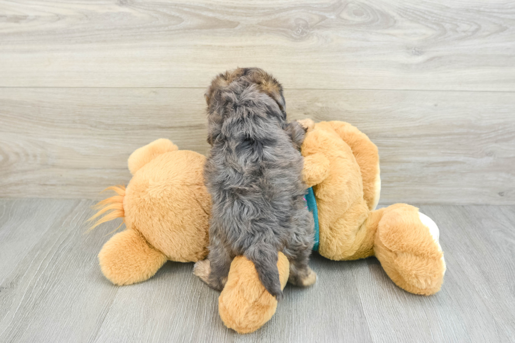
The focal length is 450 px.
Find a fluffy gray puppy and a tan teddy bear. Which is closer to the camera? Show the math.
Fluffy gray puppy: pixel (254, 181), depth ≈ 51.2 cm
Tan teddy bear: pixel (339, 209), depth ≈ 56.7 cm
Compare the depths: 51.2 < 56.7
Closer to the camera: fluffy gray puppy
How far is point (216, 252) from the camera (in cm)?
54.0
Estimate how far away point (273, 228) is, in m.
0.51
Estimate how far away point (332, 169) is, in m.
0.56
